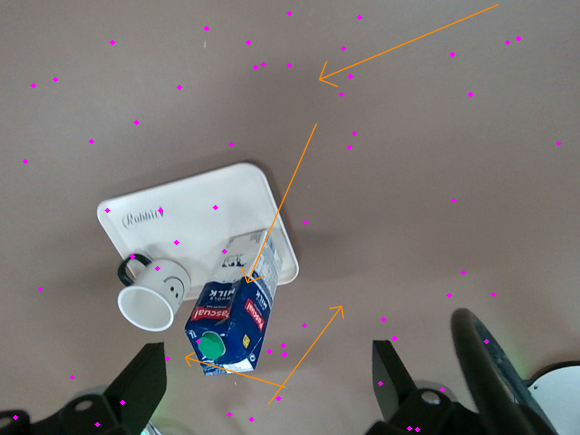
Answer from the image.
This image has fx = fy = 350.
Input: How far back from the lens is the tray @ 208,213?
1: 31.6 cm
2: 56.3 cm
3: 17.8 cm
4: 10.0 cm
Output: 2
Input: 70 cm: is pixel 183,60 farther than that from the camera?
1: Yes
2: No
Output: 2
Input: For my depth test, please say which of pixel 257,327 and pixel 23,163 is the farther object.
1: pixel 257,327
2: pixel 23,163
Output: 2
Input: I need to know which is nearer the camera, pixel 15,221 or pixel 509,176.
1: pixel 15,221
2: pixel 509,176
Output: 2
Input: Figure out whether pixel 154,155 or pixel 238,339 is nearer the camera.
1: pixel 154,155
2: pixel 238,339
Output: 2
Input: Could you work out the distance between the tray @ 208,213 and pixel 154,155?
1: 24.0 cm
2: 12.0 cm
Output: 2
